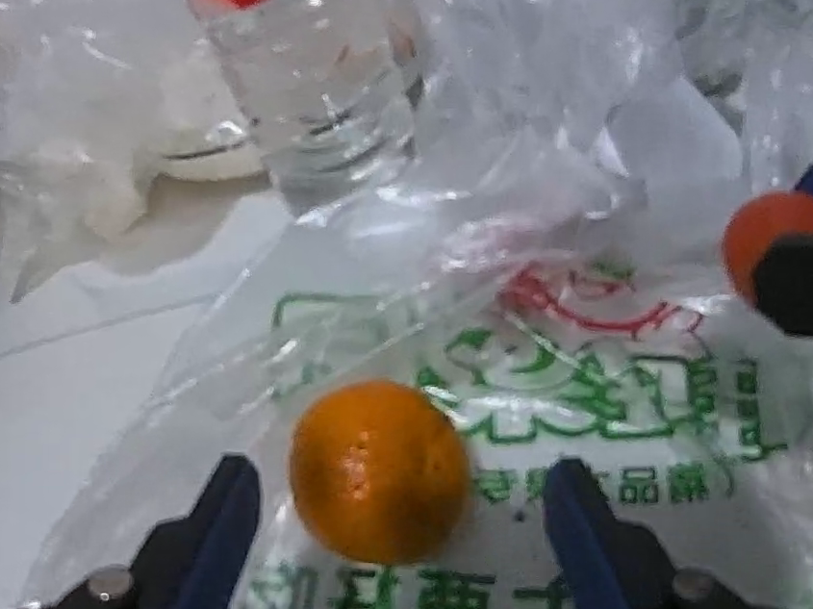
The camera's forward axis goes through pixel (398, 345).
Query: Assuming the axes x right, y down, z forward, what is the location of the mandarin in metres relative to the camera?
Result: (-0.004, 0.032, 0.125)
